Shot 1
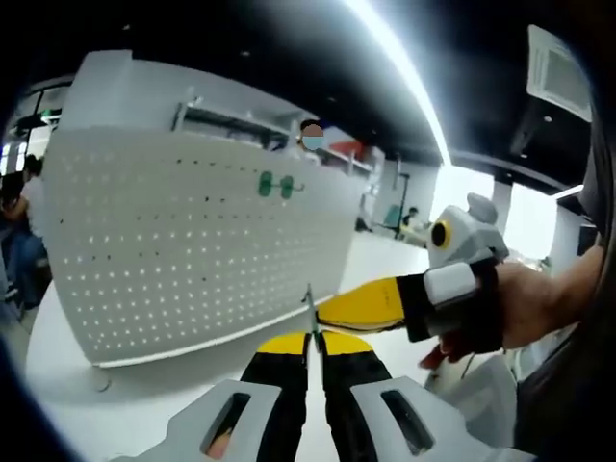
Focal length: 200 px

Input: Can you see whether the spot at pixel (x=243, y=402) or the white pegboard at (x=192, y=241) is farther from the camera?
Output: the white pegboard at (x=192, y=241)
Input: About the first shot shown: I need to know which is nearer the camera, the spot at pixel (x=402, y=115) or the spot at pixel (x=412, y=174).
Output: the spot at pixel (x=402, y=115)
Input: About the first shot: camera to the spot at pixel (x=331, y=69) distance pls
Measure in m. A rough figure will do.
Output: 2.2 meters
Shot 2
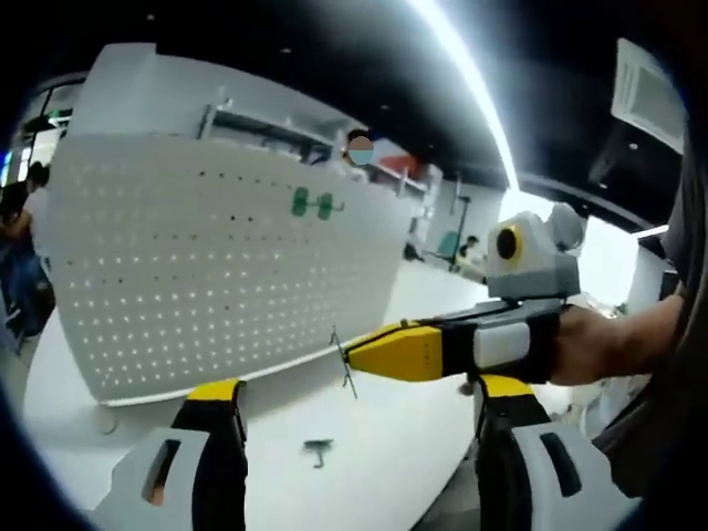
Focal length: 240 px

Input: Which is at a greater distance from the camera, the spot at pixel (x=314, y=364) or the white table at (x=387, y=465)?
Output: the spot at pixel (x=314, y=364)
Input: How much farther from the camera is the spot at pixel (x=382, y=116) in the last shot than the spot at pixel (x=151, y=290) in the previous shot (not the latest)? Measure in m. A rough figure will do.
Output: 2.9 meters
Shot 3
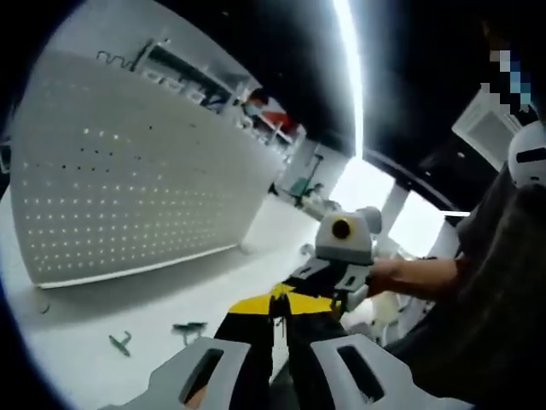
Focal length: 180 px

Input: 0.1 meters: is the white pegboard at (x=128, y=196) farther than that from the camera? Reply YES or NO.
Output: YES
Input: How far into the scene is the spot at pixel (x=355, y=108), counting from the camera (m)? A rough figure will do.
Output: 2.6 meters
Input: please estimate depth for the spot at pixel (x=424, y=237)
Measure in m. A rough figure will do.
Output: 4.1 meters
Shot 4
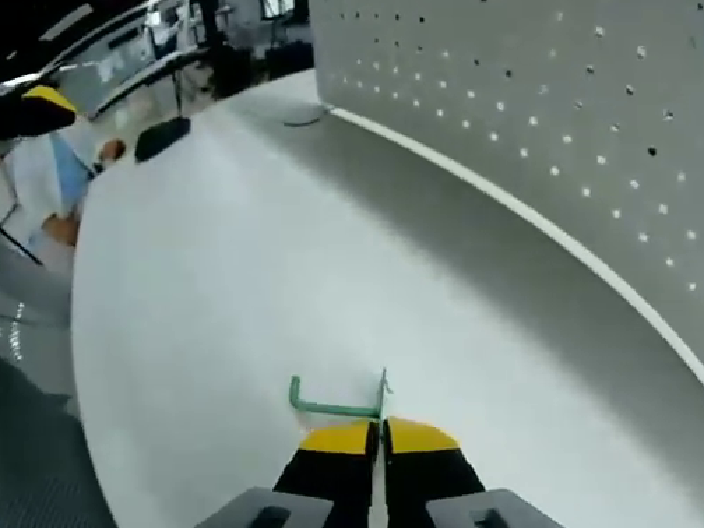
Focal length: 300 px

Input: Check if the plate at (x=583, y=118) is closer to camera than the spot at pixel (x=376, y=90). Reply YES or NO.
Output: YES
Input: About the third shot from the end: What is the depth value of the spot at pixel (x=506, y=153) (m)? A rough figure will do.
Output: 2.8 meters
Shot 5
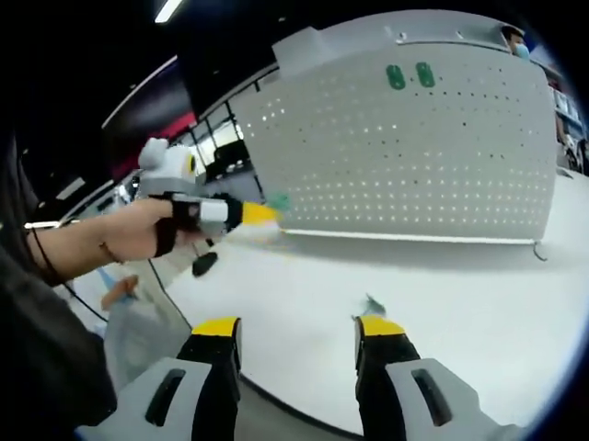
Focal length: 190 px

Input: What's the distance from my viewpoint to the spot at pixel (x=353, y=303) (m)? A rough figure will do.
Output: 0.3 meters
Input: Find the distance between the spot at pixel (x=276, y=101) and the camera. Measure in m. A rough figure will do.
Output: 0.3 meters
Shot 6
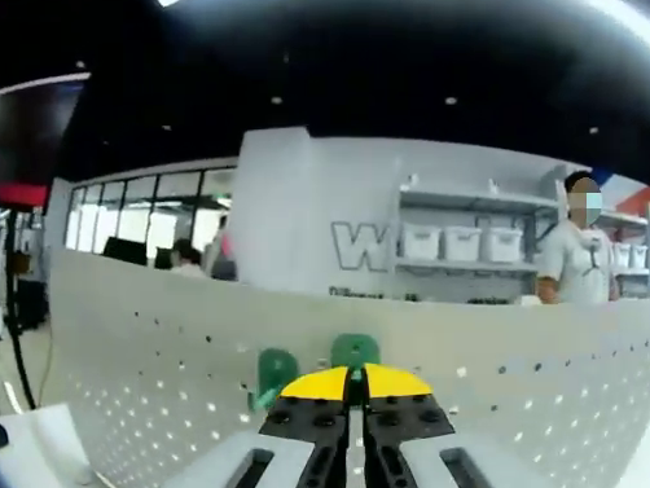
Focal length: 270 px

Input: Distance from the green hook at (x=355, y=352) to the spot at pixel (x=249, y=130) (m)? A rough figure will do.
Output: 3.2 meters
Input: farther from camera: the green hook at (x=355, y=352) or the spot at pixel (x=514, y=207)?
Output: the spot at pixel (x=514, y=207)
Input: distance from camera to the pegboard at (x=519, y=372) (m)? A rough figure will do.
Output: 0.1 meters
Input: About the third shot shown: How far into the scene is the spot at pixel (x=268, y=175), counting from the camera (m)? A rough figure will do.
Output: 0.6 meters
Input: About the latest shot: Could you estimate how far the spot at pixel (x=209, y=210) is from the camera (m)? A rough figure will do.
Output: 3.6 meters
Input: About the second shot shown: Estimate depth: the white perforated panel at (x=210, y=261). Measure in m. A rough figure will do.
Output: 0.3 meters
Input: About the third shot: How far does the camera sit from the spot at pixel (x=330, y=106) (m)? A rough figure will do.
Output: 3.5 meters
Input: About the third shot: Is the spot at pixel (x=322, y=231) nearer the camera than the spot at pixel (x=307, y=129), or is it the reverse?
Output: the spot at pixel (x=322, y=231)
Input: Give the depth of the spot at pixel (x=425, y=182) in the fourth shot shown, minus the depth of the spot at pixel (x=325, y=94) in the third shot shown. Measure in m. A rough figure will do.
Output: -2.9 meters
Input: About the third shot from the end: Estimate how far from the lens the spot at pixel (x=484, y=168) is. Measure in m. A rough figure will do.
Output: 0.2 meters
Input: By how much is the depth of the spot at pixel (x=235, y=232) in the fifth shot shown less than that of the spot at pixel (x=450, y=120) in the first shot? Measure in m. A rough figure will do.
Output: 1.9 meters
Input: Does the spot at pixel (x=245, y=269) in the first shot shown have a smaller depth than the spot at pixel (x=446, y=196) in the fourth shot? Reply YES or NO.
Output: NO
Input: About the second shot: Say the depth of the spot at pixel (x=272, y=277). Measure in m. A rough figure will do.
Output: 0.3 meters
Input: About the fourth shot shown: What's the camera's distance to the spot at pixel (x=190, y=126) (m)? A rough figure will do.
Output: 0.4 meters
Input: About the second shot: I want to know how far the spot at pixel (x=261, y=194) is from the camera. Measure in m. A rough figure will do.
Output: 0.3 meters
